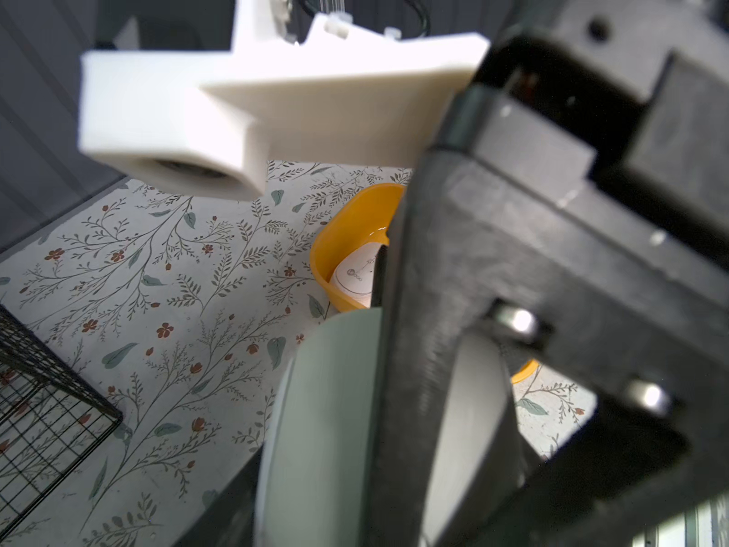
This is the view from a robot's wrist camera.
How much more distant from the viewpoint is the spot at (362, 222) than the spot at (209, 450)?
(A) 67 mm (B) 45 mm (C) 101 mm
C
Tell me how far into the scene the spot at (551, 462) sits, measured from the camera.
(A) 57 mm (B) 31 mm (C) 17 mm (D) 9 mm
A
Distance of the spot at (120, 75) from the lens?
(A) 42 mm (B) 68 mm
B
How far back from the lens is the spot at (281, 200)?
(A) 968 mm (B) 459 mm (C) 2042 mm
B
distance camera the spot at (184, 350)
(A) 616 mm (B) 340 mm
B
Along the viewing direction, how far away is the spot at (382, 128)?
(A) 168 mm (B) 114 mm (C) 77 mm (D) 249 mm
C
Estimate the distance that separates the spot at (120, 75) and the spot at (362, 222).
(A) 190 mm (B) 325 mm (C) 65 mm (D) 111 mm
B
